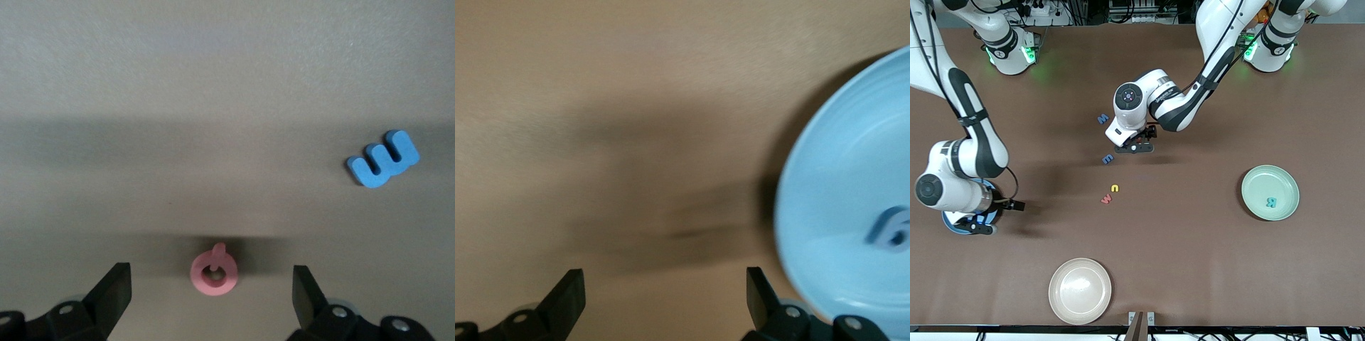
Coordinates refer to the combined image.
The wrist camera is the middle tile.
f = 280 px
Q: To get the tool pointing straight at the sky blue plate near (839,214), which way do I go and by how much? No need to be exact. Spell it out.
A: Twelve centimetres to the right, then three centimetres up
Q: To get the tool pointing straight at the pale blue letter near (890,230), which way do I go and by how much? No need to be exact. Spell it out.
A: Fifteen centimetres to the right, then two centimetres up
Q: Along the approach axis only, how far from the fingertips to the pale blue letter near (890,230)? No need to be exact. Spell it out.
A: Two centimetres
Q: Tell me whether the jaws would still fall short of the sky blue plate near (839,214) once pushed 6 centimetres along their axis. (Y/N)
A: N
